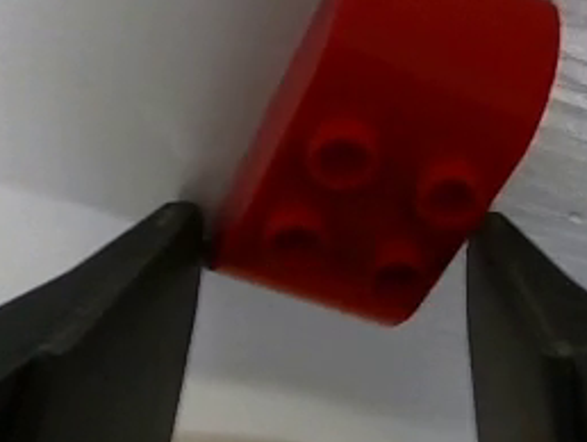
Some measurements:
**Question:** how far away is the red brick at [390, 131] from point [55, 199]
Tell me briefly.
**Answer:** Estimated: 0.062 m.

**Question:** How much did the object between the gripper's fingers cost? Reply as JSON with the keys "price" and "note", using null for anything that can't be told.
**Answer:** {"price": null, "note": "The price can't be told from the photo."}

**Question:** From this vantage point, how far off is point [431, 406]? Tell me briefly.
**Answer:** It's 0.180 m away.

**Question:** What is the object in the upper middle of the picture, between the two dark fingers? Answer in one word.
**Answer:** Brick

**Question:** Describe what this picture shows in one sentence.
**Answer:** A red toy brick with four round hollow studs sits between the two dark fingers of a gripper, against a pale, whitish background.

